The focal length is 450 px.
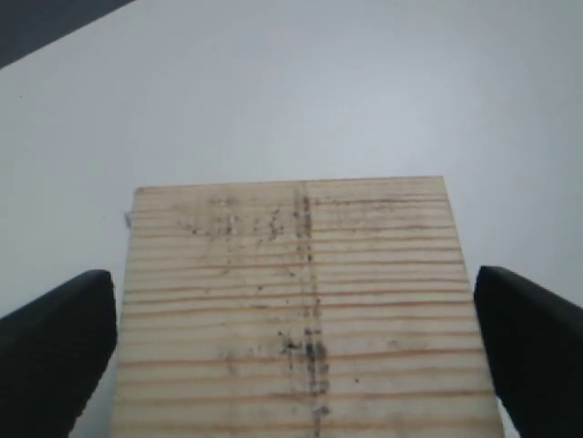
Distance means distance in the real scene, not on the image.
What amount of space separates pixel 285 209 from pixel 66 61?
17.7cm

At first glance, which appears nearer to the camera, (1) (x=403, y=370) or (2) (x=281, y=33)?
(1) (x=403, y=370)

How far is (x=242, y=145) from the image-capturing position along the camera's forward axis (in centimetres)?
21.2

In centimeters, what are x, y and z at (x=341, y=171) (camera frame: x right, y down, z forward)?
(2.4, -1.3, 20.7)

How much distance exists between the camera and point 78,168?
205 mm

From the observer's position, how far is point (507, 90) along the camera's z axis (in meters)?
0.229

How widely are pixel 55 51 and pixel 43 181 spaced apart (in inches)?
2.91

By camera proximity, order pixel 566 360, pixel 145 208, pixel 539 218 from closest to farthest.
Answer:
pixel 566 360 → pixel 145 208 → pixel 539 218

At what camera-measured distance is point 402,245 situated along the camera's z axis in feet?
0.358

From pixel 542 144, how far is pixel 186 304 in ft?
0.626

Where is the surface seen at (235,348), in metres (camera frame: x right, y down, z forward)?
(-0.012, 0.032, 0.097)

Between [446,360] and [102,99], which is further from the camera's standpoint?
[102,99]

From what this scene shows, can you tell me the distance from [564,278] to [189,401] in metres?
0.166

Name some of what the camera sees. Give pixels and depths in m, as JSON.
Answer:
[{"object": "cube", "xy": [291, 302], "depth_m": 0.102}]

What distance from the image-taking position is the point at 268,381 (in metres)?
0.094

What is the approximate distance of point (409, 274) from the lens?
0.106 metres

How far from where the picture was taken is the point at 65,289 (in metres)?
0.100

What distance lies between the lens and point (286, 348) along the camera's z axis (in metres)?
0.097
